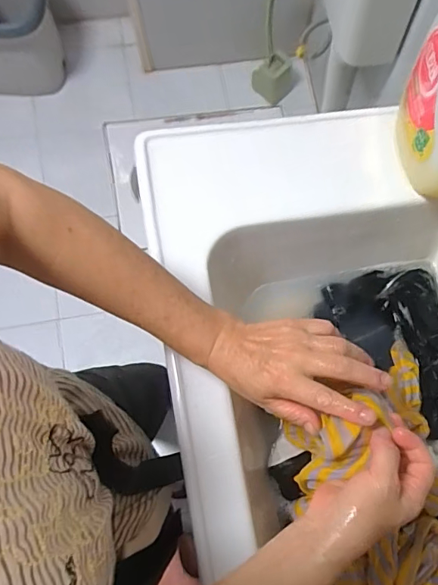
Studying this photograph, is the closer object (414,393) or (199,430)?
(199,430)

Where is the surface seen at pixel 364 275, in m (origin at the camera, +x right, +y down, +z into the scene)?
(0.204, -0.016, 0.608)

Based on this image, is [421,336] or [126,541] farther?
[421,336]

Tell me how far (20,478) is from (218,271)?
343 mm

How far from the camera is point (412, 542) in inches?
16.77

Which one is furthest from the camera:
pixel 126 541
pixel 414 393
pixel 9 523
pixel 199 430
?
pixel 414 393

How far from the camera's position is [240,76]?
169.2 cm

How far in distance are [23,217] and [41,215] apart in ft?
0.039

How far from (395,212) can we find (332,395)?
0.282 meters

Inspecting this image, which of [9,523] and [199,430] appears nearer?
[9,523]

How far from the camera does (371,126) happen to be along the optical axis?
1.863 feet

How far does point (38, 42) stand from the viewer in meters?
1.681

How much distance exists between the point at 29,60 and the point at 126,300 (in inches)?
59.27

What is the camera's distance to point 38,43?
169.2cm

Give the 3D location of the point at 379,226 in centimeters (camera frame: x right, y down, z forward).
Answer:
(20.1, -7.4, 55.2)

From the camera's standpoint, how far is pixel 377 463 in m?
0.313

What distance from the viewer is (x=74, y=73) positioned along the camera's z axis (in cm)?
184.6

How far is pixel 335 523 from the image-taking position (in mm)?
296

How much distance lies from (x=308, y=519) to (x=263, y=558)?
4.4 centimetres

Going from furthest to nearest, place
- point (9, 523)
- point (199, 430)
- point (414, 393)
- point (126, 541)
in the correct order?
1. point (414, 393)
2. point (199, 430)
3. point (126, 541)
4. point (9, 523)

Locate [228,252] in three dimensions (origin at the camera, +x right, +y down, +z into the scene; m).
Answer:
(0.019, -0.037, 0.544)

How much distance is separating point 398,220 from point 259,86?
1182mm

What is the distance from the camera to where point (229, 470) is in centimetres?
43.9
